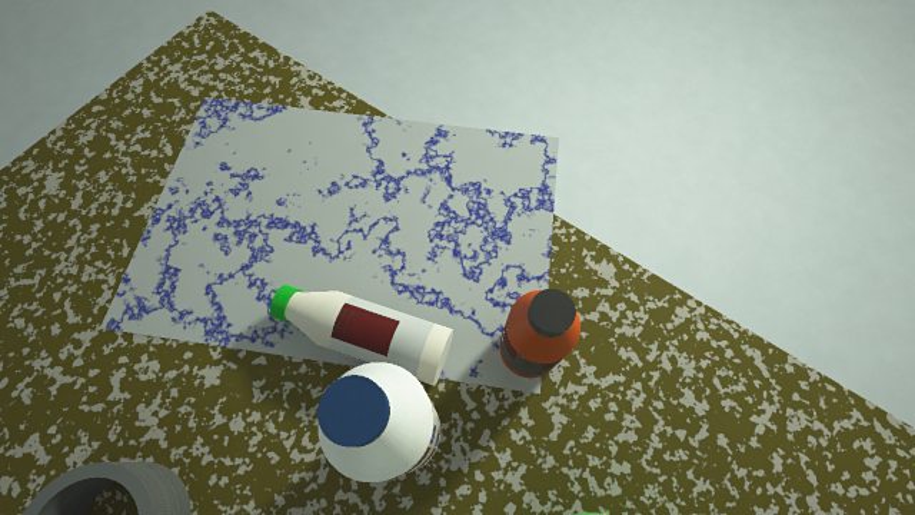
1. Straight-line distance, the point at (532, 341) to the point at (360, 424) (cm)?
15.0
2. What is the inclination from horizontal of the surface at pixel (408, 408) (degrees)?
64
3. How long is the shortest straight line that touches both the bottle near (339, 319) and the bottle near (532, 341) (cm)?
4.1
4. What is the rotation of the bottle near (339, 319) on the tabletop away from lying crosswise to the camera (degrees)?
19
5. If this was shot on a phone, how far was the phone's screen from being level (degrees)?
23
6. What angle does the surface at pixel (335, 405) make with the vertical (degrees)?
90
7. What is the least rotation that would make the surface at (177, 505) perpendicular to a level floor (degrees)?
0
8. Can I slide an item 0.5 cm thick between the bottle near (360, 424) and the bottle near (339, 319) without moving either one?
yes
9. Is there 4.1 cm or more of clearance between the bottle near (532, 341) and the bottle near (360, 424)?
yes
